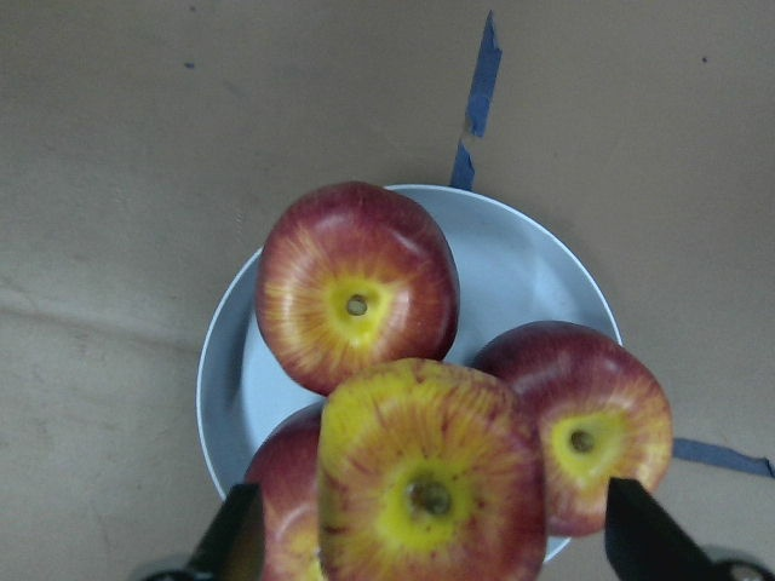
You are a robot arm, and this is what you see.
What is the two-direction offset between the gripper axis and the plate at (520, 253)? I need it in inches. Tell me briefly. Shift 1.7 in to the right and 2.6 in up.
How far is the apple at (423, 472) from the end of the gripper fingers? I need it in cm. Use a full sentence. The straight-line distance between the gripper tips and the apple at (423, 472) is 3.6 cm.
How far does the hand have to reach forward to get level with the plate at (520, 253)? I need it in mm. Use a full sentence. Projected onto the approach axis, the distance from the fingertips to the plate at (520, 253) comes to 85 mm.
